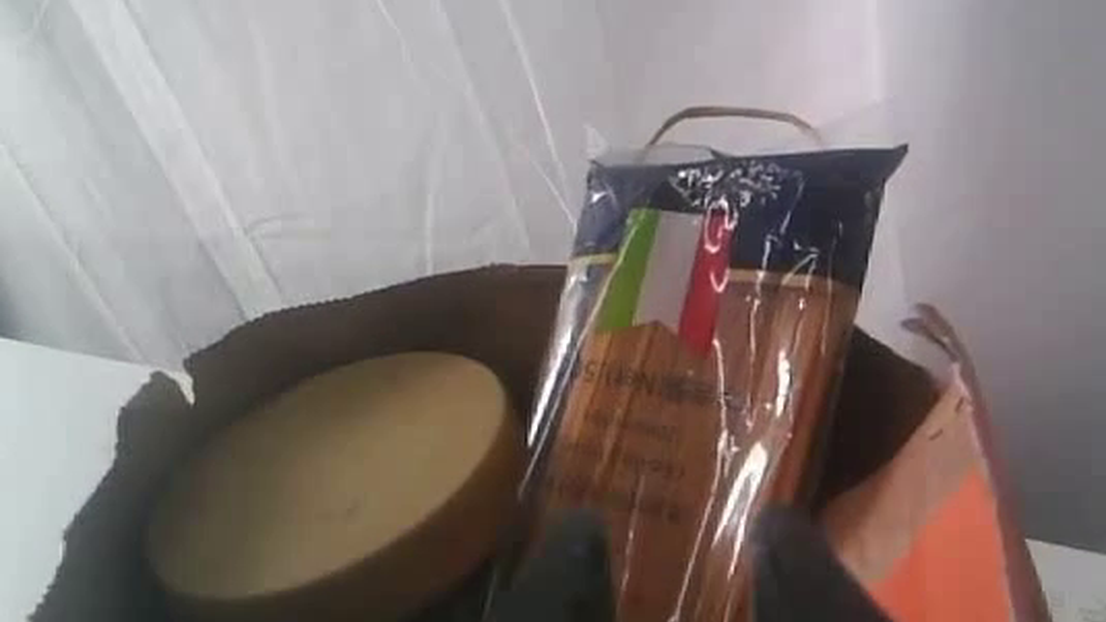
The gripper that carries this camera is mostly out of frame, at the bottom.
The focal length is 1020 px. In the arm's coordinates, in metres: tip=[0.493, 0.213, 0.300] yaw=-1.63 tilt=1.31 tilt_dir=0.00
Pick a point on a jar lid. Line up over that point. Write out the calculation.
Jar lid: at (329, 496)
Where the gripper would land: below the picture
Error right in the picture: about -0.094 m
Error up in the picture: about 0.098 m
Picture right, in the arm's axes = (cos(yaw), sin(yaw)) = (cos(-1.63), sin(-1.63)) = (-0.059, -0.998)
Picture up, in the arm's axes = (-sin(yaw), cos(yaw)) = (0.998, -0.059)
Move = error right * picture right + error up * picture up = -0.094 * (-0.059, -0.998) + 0.098 * (0.998, -0.059) = (0.103, 0.088) m
New position = tip + move = (0.493, 0.213) + (0.103, 0.088) = (0.596, 0.301) m
Length of the move = sqrt(0.103^2 + 0.088^2) = 0.135 m
Lined up to begin with (within 0.02 m)? 0.135 >= 0.02, so no
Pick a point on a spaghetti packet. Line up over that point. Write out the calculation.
Spaghetti packet: at (705, 403)
Where the gripper would land: below the picture
Error right in the picture: about -0.001 m
Error up in the picture: about 0.107 m
Picture right, in the arm's axes = (cos(yaw), sin(yaw)) = (cos(-1.63), sin(-1.63)) = (-0.059, -0.998)
Picture up, in the arm's axes = (-sin(yaw), cos(yaw)) = (0.998, -0.059)
Move = error right * picture right + error up * picture up = -0.001 * (-0.059, -0.998) + 0.107 * (0.998, -0.059) = (0.107, -0.005) m
New position = tip + move = (0.493, 0.213) + (0.107, -0.005) = (0.600, 0.208) m
Length of the move = sqrt(0.107^2 + (-0.005)^2) = 0.107 m
Lined up to begin with (within 0.02 m)? 0.107 >= 0.02, so no
